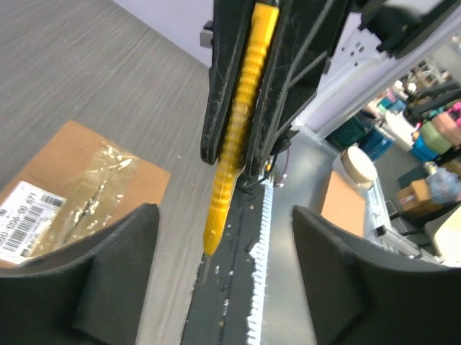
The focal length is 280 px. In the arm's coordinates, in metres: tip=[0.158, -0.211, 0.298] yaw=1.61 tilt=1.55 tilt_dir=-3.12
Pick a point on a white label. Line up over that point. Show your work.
White label: pixel (29, 210)
Where the gripper would land: (104, 314)
Gap right in the picture ≈ -0.108 m
Gap up in the picture ≈ 0.065 m
Picture right, in the arm's axes = (cos(yaw), sin(yaw)) = (cos(1.61), sin(1.61)) = (-0.039, 0.999)
Picture up, in the arm's axes = (-sin(yaw), cos(yaw)) = (-0.999, -0.039)
Move = gap right × picture right + gap up × picture up = -0.108 × (-0.039, 0.999) + 0.065 × (-0.999, -0.039) = (-0.061, -0.110) m
Target = tip + move = (0.158, -0.211) + (-0.061, -0.110) = (0.097, -0.321) m
Length of the move = √((-0.061)² + (-0.110)²) = 0.126 m
Lined up to begin with (within 0.02 m)? 0.126 ≥ 0.02, so no
